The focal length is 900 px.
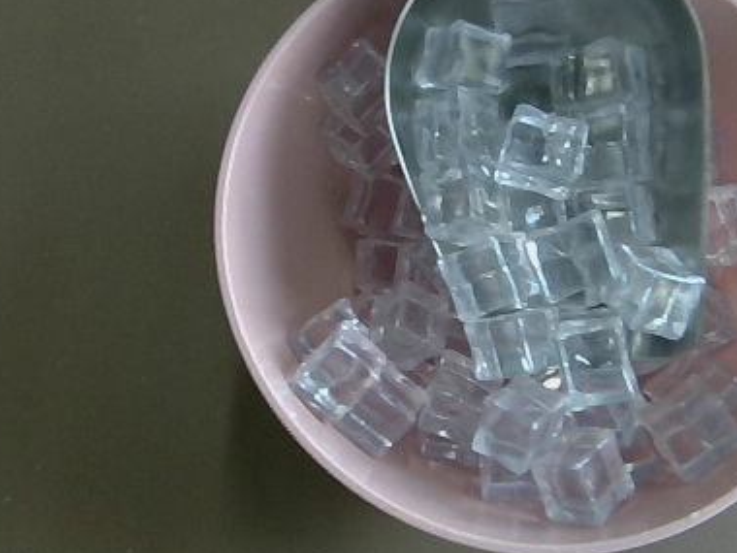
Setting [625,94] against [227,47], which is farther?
[227,47]

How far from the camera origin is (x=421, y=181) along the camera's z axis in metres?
0.289

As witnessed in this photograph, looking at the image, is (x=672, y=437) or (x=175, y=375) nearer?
(x=672, y=437)

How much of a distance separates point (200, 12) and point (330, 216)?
0.118m

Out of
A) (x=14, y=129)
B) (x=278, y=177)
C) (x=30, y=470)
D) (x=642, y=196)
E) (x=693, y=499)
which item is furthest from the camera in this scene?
(x=14, y=129)

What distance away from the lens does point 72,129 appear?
38.6 centimetres

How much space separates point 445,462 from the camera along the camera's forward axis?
32.2 cm

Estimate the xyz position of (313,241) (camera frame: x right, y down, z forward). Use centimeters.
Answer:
(-2.1, -1.3, 34.0)

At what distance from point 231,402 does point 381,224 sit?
0.310ft

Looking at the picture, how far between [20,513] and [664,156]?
0.276 meters

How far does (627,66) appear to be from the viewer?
0.287 metres

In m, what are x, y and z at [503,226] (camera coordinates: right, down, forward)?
(0.043, -0.016, 0.284)

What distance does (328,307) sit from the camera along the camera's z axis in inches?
12.72

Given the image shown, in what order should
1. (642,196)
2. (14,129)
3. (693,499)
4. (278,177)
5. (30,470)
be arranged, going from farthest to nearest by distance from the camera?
(14,129) → (30,470) → (278,177) → (642,196) → (693,499)

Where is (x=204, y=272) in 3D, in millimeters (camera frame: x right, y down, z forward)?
(-68, -2, 373)

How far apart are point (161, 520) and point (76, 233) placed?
0.124m

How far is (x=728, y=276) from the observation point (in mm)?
329

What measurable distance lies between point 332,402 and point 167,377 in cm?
9.9

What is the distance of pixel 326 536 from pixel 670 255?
0.170 m

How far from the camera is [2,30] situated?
1.298 feet

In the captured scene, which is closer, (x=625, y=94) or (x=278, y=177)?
(x=625, y=94)

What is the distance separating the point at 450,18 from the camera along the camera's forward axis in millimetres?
291

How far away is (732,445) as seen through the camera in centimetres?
27.6
